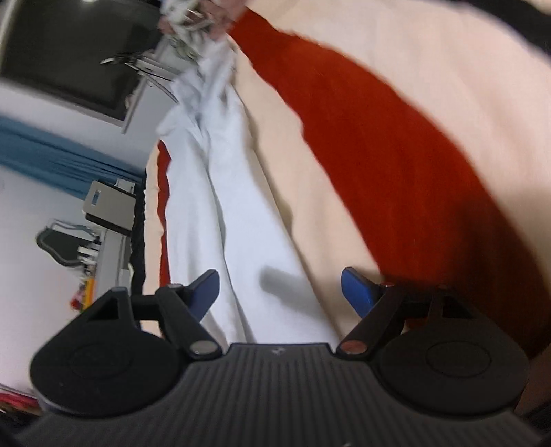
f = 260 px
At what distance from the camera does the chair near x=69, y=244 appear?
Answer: 142.5 cm
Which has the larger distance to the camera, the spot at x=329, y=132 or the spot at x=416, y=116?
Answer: The spot at x=329, y=132
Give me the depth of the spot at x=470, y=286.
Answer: 9.8 cm
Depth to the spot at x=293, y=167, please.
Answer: 22.5 cm
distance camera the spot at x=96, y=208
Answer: 122.0 cm
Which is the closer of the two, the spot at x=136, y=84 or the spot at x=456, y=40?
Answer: The spot at x=456, y=40
